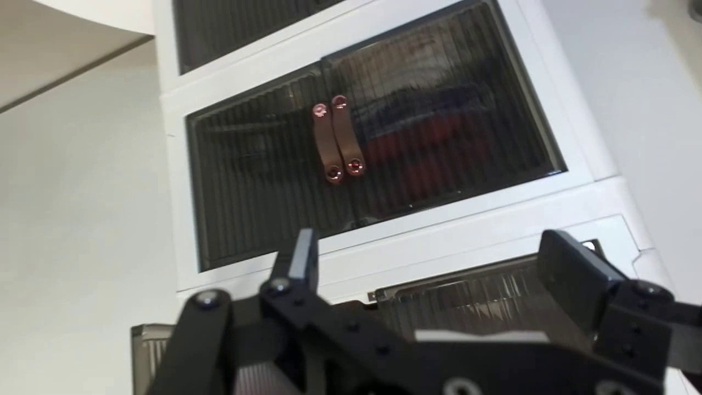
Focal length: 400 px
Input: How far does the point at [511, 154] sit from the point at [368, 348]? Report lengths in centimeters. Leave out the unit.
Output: 33.2
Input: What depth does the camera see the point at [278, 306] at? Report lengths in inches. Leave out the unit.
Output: 4.2
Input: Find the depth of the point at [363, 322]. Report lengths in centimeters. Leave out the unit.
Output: 9.4
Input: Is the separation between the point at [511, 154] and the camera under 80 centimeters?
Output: Yes
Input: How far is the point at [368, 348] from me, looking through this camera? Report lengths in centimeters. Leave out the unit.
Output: 8.5
